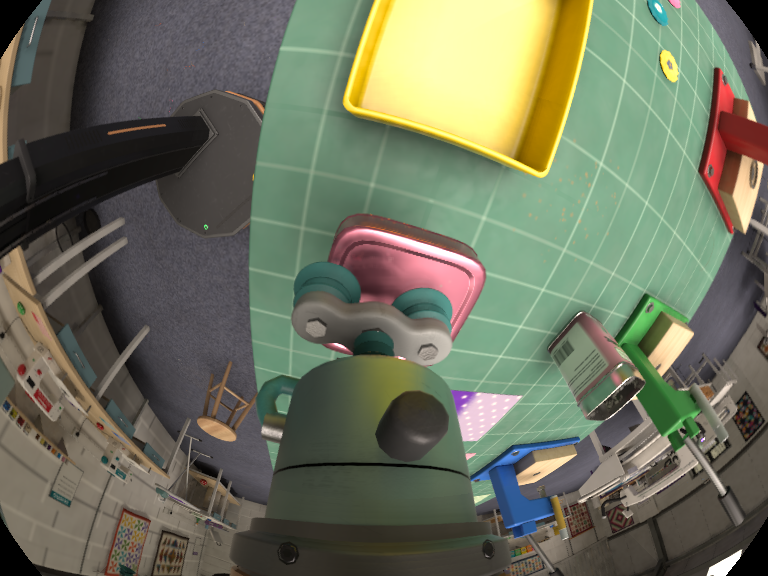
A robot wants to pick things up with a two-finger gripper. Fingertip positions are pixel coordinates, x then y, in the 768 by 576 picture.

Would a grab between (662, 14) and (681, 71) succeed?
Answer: No

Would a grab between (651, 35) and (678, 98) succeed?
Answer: Yes

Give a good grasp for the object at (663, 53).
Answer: [[656, 36], [675, 96]]

